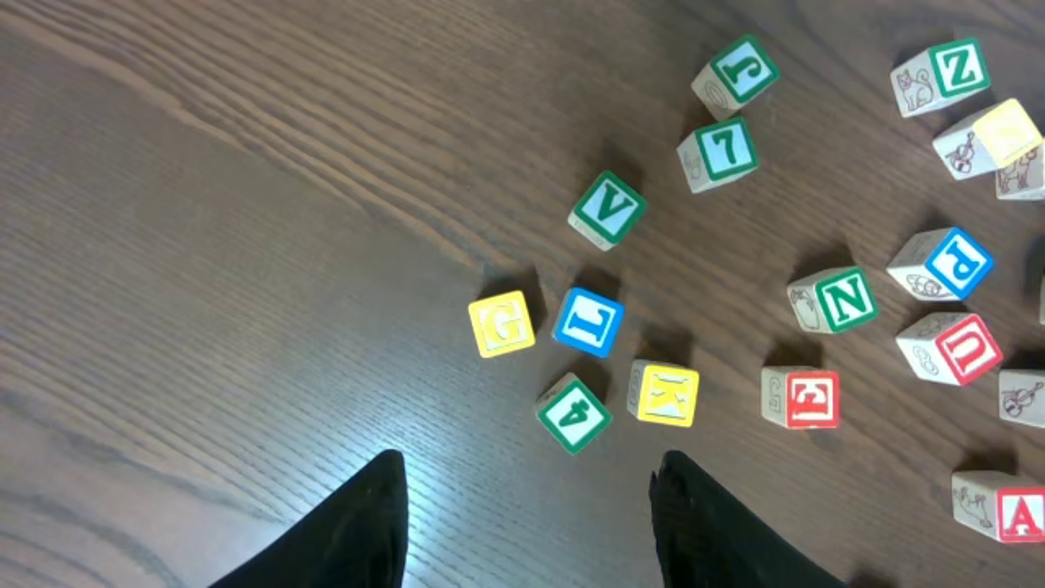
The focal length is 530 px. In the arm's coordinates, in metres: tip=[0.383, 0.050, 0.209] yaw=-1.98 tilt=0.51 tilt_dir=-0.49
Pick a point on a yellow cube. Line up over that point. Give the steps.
Yellow cube: pixel (498, 312)
Going straight down, the gripper lands at: (506, 371)
Error right in the picture ≈ -0.005 m
Error up in the picture ≈ 0.034 m
Picture right, in the arm's axes = (cos(yaw), sin(yaw)) = (cos(-1.98), sin(-1.98)) = (-0.398, -0.917)
Picture up, in the arm's axes = (-sin(yaw), cos(yaw)) = (0.917, -0.398)
Move = error right * picture right + error up * picture up = -0.005 * (-0.398, -0.917) + 0.034 * (0.917, -0.398) = (0.033, -0.009) m
New position = tip + move = (0.383, 0.050) + (0.033, -0.009) = (0.416, 0.041) m
Length of the move = sqrt(0.033^2 + (-0.009)^2) = 0.034 m
Already lined up (within 0.02 m)? 0.034 >= 0.02, so no
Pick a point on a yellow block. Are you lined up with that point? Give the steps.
Yellow block: pixel (1006, 131)
Going straight down, the gripper lands at: (506, 371)
Error right in the picture ≈ 0.274 m
Error up in the picture ≈ 0.138 m
Picture right, in the arm's axes = (cos(yaw), sin(yaw)) = (cos(-1.98), sin(-1.98)) = (-0.398, -0.917)
Picture up, in the arm's axes = (-sin(yaw), cos(yaw)) = (0.917, -0.398)
Move = error right * picture right + error up * picture up = 0.274 * (-0.398, -0.917) + 0.138 * (0.917, -0.398) = (0.017, -0.306) m
New position = tip + move = (0.383, 0.050) + (0.017, -0.306) = (0.400, -0.256) m
Length of the move = sqrt(0.017^2 + (-0.306)^2) = 0.306 m
Lined up (within 0.02 m)? 0.306 >= 0.02, so no
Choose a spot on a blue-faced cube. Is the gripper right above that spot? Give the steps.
Blue-faced cube: pixel (941, 263)
Going straight down, the gripper lands at: (506, 371)
Error right in the picture ≈ 0.236 m
Error up in the picture ≈ 0.063 m
Picture right, in the arm's axes = (cos(yaw), sin(yaw)) = (cos(-1.98), sin(-1.98)) = (-0.398, -0.917)
Picture up, in the arm's axes = (-sin(yaw), cos(yaw)) = (0.917, -0.398)
Move = error right * picture right + error up * picture up = 0.236 * (-0.398, -0.917) + 0.063 * (0.917, -0.398) = (-0.036, -0.241) m
New position = tip + move = (0.383, 0.050) + (-0.036, -0.241) = (0.347, -0.191) m
Length of the move = sqrt((-0.036)^2 + (-0.241)^2) = 0.244 m
Lined up (within 0.02 m)? 0.244 >= 0.02, so no
